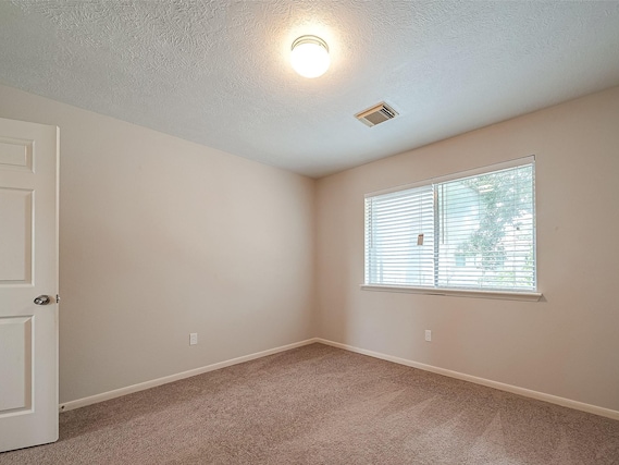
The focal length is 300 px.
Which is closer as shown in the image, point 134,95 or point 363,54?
point 363,54

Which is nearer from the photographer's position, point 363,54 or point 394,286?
point 363,54

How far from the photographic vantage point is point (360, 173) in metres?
4.20

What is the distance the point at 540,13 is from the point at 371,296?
3148 millimetres

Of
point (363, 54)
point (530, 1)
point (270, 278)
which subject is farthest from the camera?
point (270, 278)

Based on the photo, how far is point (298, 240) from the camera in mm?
4534

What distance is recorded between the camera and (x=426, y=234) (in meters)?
3.50

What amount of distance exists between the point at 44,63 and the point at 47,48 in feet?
0.70

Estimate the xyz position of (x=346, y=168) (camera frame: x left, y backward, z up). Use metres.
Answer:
(-0.54, -4.31, 0.92)

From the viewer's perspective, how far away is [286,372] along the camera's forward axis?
333 cm

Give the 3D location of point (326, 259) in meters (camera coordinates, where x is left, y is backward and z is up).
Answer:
(-0.27, -4.59, -0.42)

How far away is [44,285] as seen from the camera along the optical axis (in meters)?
2.12

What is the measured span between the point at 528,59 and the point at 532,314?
2070 millimetres

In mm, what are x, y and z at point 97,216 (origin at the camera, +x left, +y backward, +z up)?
(1913, -2779, 147)

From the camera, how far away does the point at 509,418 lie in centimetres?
227

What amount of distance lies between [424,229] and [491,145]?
110 centimetres

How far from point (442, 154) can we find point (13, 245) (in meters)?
3.82

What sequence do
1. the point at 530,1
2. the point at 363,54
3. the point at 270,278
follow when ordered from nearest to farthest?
the point at 530,1, the point at 363,54, the point at 270,278

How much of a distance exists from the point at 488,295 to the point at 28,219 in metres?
3.83

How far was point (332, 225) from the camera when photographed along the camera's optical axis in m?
4.53

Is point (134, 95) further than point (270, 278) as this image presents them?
No

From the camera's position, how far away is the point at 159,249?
313 centimetres

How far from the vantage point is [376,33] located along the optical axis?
5.83ft
